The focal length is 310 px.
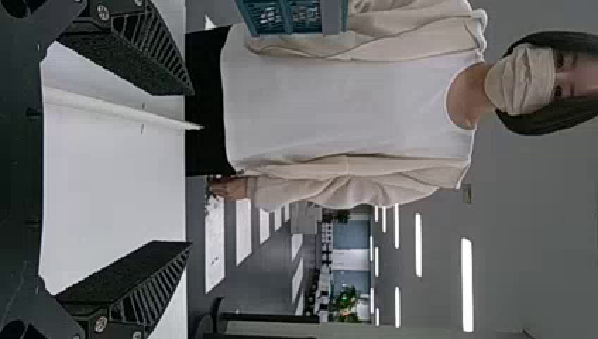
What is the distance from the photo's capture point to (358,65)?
67.2 cm

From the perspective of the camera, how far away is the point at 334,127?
696 mm

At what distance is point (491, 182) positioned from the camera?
10.706 feet

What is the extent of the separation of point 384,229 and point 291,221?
4993mm

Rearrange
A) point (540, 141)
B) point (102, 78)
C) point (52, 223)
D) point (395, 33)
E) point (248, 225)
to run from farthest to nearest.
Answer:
point (248, 225) > point (540, 141) > point (395, 33) > point (102, 78) > point (52, 223)

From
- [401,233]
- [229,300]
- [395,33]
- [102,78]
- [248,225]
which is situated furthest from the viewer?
[401,233]

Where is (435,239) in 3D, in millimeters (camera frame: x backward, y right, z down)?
(-5141, 2292, 1204)

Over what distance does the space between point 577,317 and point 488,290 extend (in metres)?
1.25

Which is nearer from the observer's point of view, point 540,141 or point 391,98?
point 391,98

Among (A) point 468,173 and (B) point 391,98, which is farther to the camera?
(A) point 468,173

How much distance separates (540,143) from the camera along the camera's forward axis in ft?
8.09

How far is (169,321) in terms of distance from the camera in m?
0.56

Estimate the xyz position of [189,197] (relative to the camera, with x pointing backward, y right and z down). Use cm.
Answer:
(-219.0, -78.4, 20.8)

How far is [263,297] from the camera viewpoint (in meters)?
4.22

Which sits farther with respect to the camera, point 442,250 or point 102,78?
point 442,250

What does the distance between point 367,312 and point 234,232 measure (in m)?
11.14

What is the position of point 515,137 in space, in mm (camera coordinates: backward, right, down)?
(-2818, 2010, -282)

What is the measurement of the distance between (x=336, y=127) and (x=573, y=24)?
253.5cm

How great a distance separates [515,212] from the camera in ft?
9.24

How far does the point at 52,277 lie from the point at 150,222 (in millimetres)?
182

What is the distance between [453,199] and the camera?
434.1 cm

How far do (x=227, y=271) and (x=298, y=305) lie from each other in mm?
5330

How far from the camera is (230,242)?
300.8 centimetres
